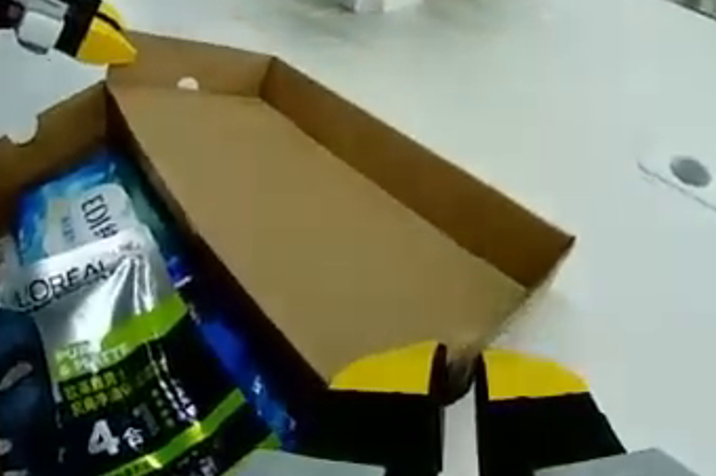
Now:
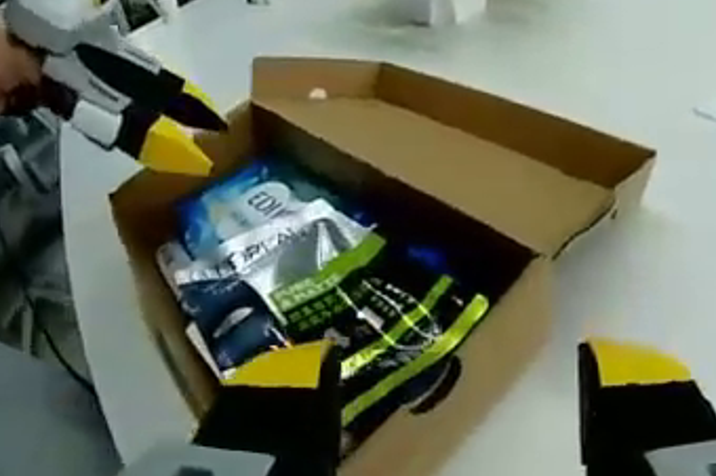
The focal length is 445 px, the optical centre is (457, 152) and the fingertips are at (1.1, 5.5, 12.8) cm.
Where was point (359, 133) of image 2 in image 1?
[197, 154]
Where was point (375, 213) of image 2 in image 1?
[191, 263]
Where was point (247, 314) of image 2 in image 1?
[28, 372]
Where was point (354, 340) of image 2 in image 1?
[123, 446]
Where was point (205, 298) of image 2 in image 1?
out of view
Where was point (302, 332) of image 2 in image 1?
[74, 418]
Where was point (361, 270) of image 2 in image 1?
[152, 345]
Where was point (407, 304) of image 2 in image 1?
[188, 415]
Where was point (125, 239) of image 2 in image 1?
out of view
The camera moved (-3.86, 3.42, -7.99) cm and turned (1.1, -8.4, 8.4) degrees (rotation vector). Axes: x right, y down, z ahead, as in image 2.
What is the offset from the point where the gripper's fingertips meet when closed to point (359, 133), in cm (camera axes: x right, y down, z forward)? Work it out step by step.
In image 1: (197, 154)
Lens distortion: too large to triangulate
Depth ≈ 34.0 cm
Right of the camera = (x − centre x) × depth / focal length = (359 − 457) × 34.0 / 445 = -7.5 cm
Down from the camera = (y − centre y) × depth / focal length = (133 − 152) × 34.0 / 445 = -1.5 cm
Offset = (right, down, depth) − fingertips = (-7.5, -1.5, 34.0) − (1.1, 5.5, 12.8) = (-8.6, -7.0, 21.2) cm
Between the fingers? no
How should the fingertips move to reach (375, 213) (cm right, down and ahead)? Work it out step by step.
In image 1: (191, 263)
Lens distortion: too large to triangulate
Depth ≈ 27.8 cm
Right of the camera = (x − centre x) × depth / focal length = (375 − 457) × 27.8 / 445 = -5.1 cm
Down from the camera = (y − centre y) × depth / focal length = (213 − 152) × 27.8 / 445 = 3.8 cm
Offset = (right, down, depth) − fingertips = (-5.1, 3.8, 27.8) − (1.1, 5.5, 12.8) = (-6.2, -1.7, 15.0) cm
Between the fingers? no
